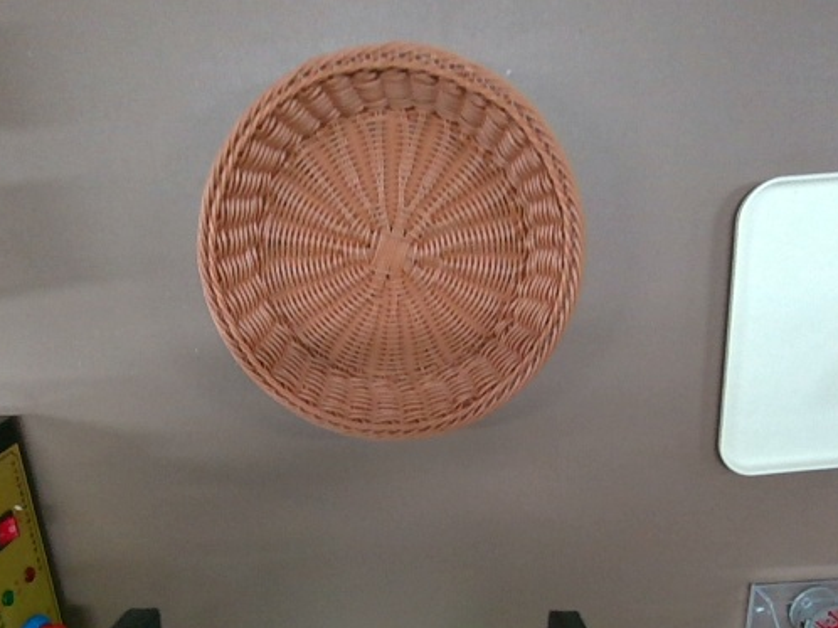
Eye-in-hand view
The remaining forward travel before the fingers are even with the basket located at <391, 239> is 39.6cm.
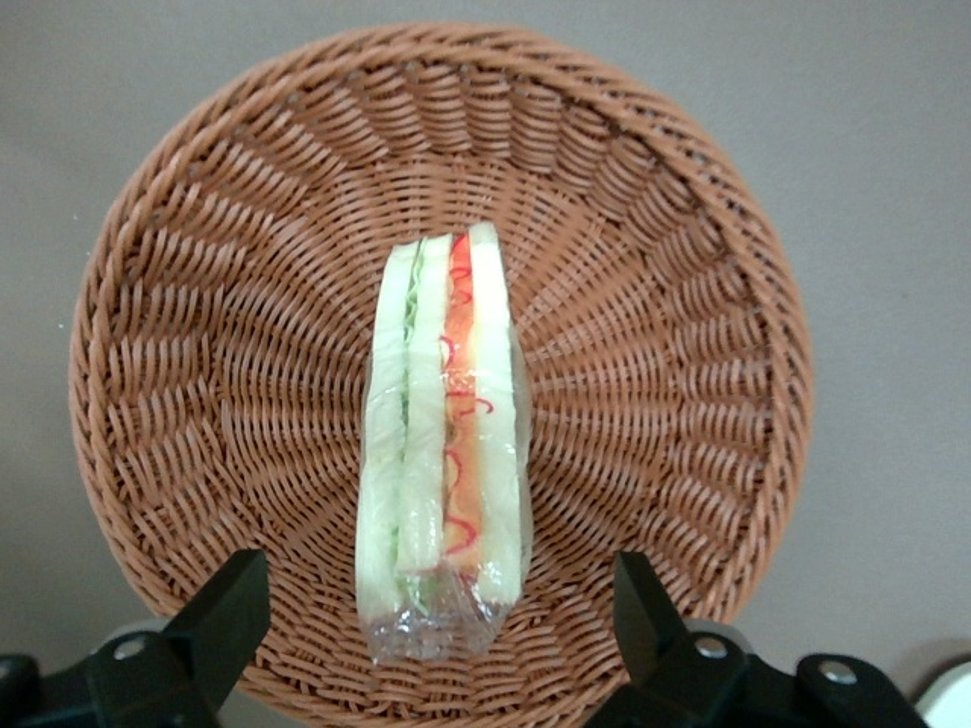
The remaining forward travel before the fingers are even with the basket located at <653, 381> is 11.0cm.
